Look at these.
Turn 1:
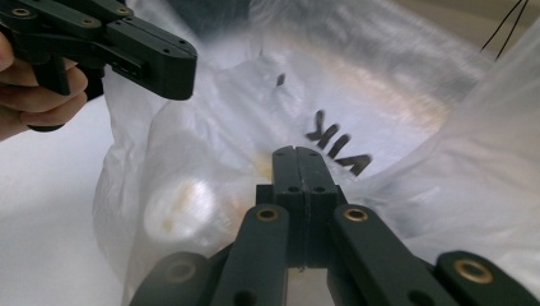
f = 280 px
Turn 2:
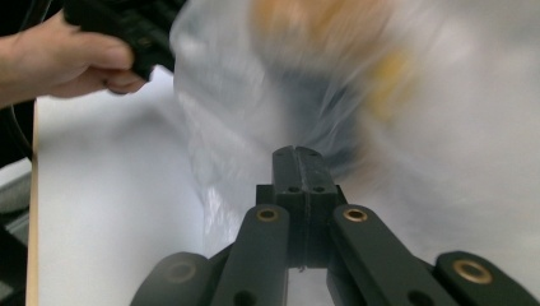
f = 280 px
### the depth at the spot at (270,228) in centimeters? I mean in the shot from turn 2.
Around 6.4 cm.

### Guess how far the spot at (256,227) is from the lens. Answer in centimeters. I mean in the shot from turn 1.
Around 6.5 cm.

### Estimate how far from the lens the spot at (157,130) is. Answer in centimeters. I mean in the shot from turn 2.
Around 27.3 cm.

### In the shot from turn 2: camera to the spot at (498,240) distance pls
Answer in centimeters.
Around 15.7 cm.

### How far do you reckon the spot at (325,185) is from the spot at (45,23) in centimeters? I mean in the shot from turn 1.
Around 13.7 cm.

